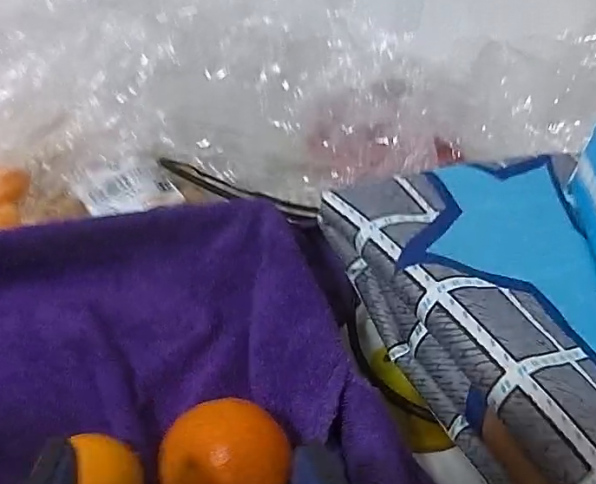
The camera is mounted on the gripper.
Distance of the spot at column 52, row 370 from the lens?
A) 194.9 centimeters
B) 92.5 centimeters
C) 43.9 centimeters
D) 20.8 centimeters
D) 20.8 centimeters

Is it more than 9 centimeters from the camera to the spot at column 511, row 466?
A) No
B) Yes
B) Yes

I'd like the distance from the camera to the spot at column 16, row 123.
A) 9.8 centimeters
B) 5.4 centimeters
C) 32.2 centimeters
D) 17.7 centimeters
C) 32.2 centimeters

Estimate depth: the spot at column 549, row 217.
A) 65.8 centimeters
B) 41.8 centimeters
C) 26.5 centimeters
C) 26.5 centimeters

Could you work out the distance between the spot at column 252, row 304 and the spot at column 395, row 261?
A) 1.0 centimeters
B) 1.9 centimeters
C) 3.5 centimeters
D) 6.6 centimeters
D) 6.6 centimeters

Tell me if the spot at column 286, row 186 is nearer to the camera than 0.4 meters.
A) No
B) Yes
B) Yes

